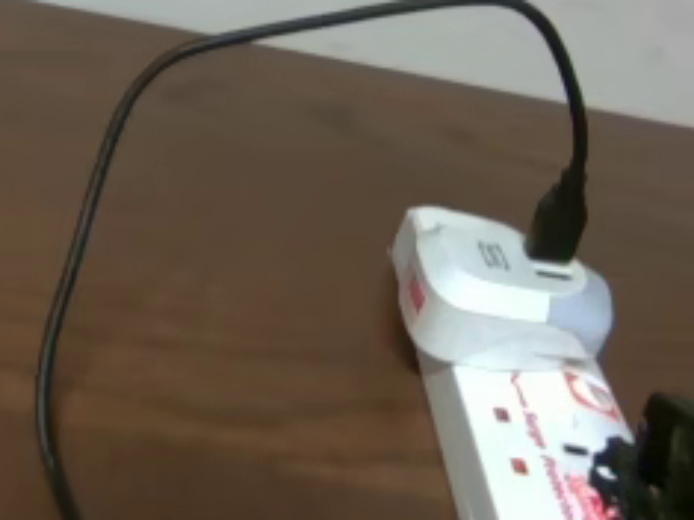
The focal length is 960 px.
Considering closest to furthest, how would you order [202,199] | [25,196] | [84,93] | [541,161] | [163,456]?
[163,456] → [25,196] → [202,199] → [84,93] → [541,161]

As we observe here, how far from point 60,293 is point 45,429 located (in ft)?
0.225

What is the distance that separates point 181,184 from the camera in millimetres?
463

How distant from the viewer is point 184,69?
0.567 meters

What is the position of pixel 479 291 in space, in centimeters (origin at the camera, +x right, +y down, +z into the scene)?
(4.4, 1.0, 36.0)

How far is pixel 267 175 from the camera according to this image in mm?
494

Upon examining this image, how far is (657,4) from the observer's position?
0.641 meters

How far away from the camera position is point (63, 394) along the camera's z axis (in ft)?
1.090

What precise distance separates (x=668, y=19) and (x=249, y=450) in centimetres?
44.1

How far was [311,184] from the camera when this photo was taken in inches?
19.61

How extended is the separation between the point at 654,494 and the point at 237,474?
0.245m

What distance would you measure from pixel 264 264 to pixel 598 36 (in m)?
0.327

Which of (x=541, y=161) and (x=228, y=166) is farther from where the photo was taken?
(x=541, y=161)

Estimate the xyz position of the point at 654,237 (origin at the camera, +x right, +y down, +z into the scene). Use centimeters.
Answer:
(15.7, -1.4, 55.8)

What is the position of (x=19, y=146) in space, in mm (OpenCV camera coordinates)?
(-159, -54, 447)

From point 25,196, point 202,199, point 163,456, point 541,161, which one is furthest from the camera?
point 541,161

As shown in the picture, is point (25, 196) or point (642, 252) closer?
point (25, 196)

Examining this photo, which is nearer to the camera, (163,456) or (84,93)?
(163,456)

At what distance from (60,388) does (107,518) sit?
0.056 metres

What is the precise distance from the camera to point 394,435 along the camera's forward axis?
370 millimetres

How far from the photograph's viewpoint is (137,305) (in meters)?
0.382

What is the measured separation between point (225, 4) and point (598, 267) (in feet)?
0.893

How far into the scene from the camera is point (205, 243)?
0.430 m
